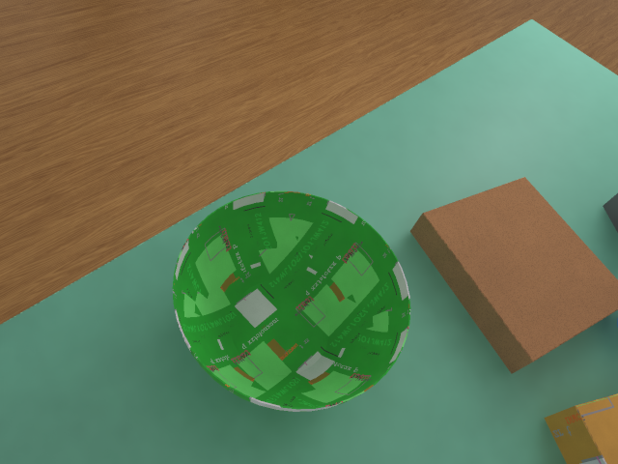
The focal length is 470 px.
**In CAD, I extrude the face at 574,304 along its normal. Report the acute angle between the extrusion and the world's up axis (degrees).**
About 0°

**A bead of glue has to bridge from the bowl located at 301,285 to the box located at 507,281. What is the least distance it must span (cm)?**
About 10.2 centimeters

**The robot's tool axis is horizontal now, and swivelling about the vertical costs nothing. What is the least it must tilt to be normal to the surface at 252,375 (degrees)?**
About 46°

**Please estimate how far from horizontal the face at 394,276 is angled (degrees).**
About 79°

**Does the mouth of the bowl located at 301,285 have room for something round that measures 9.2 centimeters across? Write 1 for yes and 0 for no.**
1

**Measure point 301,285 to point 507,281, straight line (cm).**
About 20.7 centimeters

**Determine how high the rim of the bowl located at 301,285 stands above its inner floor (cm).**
About 7.7 centimeters

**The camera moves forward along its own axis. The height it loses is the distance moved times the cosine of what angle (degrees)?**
About 37°

